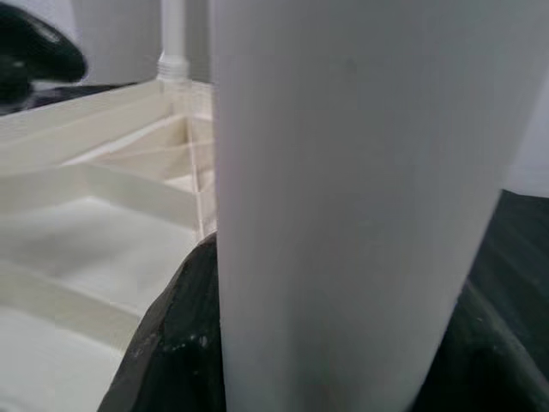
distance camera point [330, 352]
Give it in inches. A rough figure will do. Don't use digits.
two inches
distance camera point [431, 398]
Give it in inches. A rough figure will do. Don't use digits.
two inches
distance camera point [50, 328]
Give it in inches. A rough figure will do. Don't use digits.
seven inches
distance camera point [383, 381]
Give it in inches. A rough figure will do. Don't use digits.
two inches
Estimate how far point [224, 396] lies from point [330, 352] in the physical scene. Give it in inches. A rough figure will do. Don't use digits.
one inch
